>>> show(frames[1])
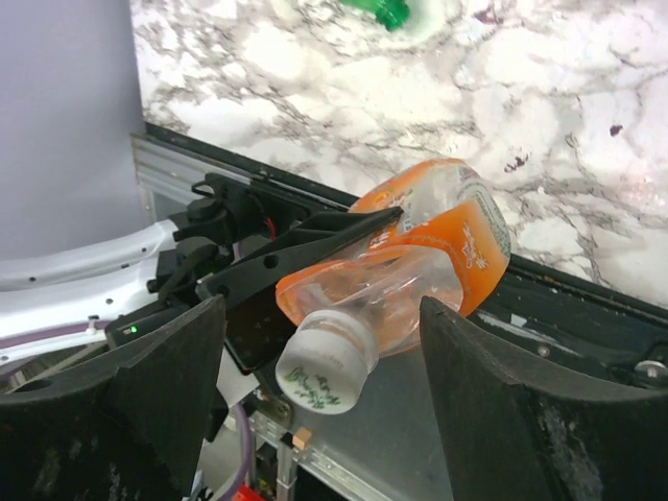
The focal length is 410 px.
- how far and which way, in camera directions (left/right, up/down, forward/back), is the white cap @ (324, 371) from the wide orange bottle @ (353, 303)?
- 1.1 centimeters left / 1.7 centimeters down / 3.4 centimeters back
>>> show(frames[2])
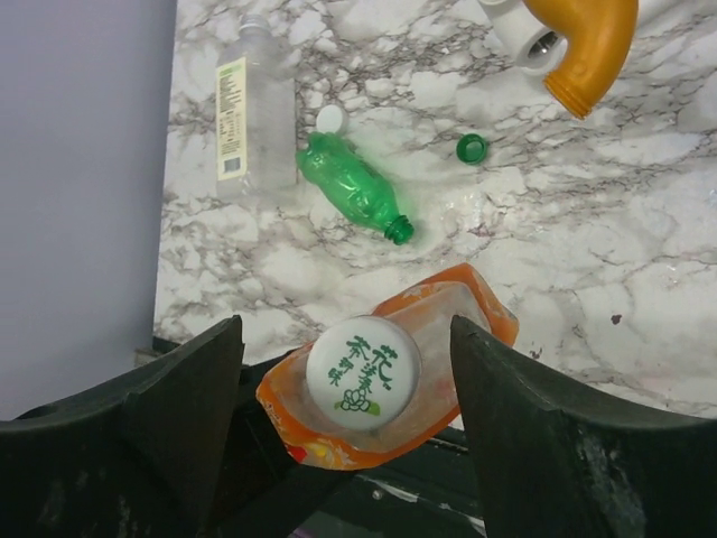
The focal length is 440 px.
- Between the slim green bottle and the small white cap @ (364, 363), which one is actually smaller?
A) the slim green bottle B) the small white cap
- B
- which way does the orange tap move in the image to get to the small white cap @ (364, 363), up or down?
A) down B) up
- A
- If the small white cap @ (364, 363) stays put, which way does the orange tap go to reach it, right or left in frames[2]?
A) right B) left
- B
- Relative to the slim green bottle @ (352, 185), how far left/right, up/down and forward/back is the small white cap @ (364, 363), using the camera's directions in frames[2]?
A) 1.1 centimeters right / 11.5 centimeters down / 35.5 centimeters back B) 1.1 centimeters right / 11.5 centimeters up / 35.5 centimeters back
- A
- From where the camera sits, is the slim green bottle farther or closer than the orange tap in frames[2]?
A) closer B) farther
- B
